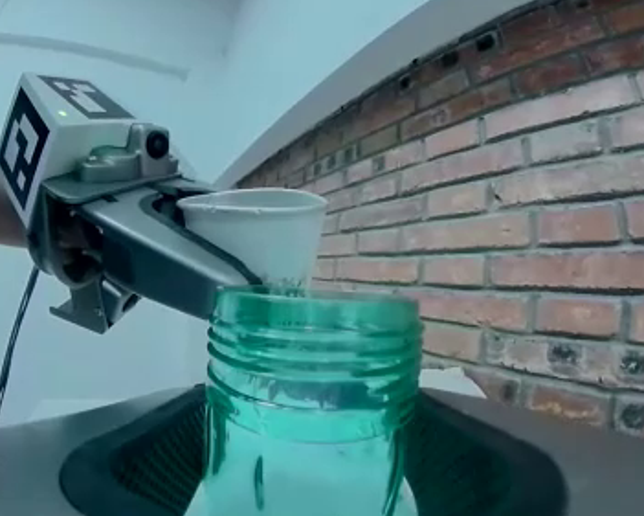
<question>the depth at the spot at [72, 280]? [mm]</question>
<answer>109 mm.</answer>
<question>Depth estimate for the spot at [492, 50], please. [mm]</question>
<answer>366 mm.</answer>
<question>I need to know if the spot at [503, 54] is closer than 200 mm to the camera.</question>
<answer>No.</answer>
<question>What's the distance between the spot at [391, 153] and the spot at [347, 215]? [mm]</question>
<answer>173 mm.</answer>
